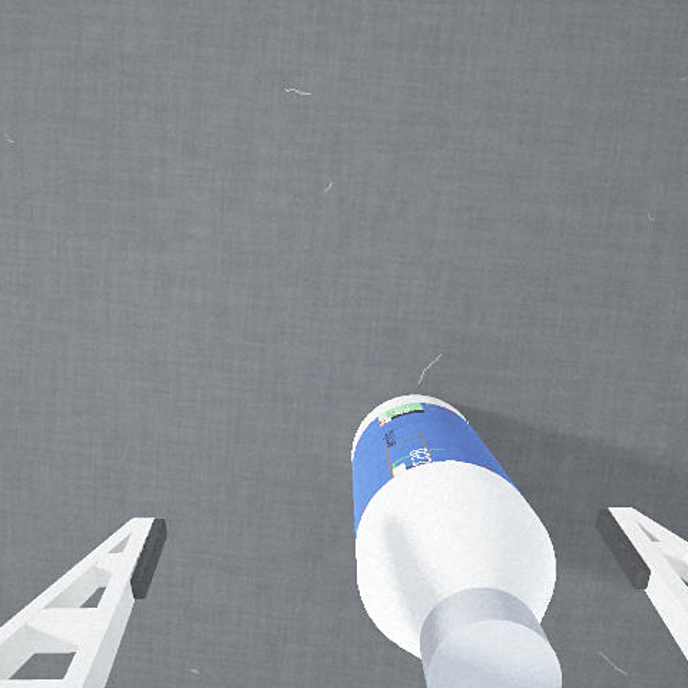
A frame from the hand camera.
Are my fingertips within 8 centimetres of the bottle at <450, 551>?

yep

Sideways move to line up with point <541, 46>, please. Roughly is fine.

right by 8 centimetres

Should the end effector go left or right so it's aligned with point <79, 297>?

left

